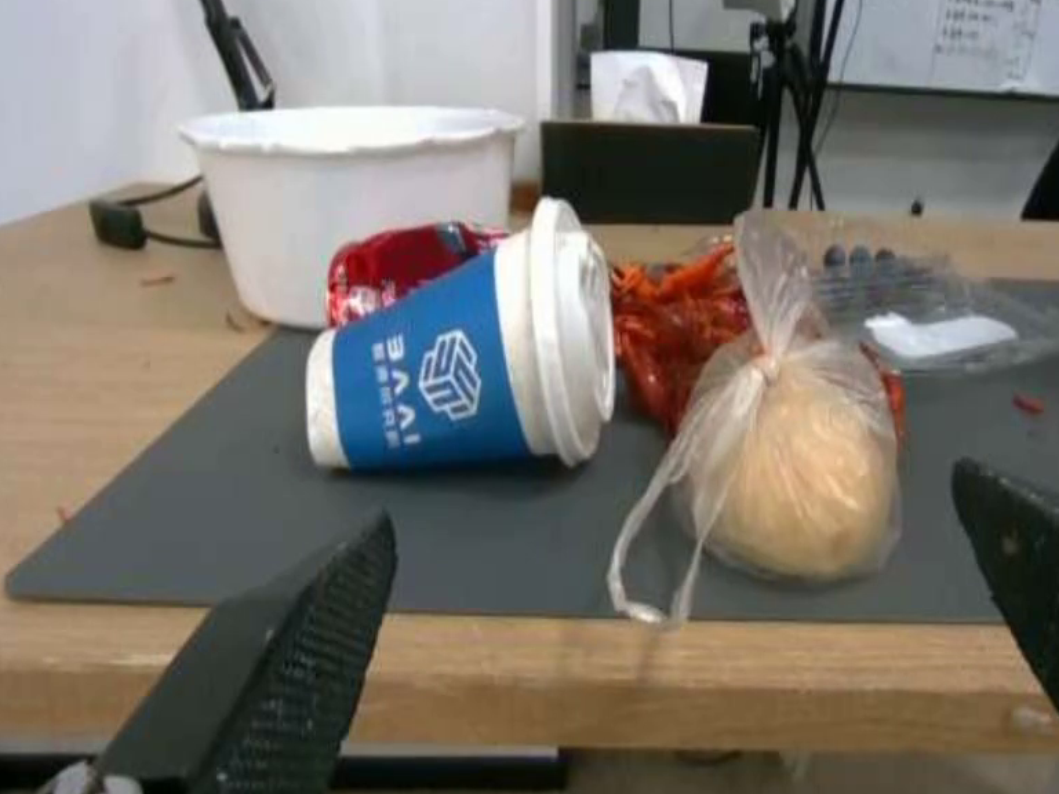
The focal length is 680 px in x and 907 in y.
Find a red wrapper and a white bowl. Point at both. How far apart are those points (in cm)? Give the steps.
Red wrapper: at (381, 268), depth ≈ 35.3 cm
White bowl: at (304, 182), depth ≈ 38.4 cm
Difference across the image ≈ 7.0 cm
Depth difference = 38.4 - 35.3 = 3.1 cm
Distance = sqrt(difference across the image^2 + depth difference^2) = sqrt(7.0^2 + 3.1^2) = 7.7 cm
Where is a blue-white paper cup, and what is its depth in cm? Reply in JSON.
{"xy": [487, 368], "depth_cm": 27.2}
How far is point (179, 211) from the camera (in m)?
0.659
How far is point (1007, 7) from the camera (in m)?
2.343
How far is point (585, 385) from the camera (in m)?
0.279
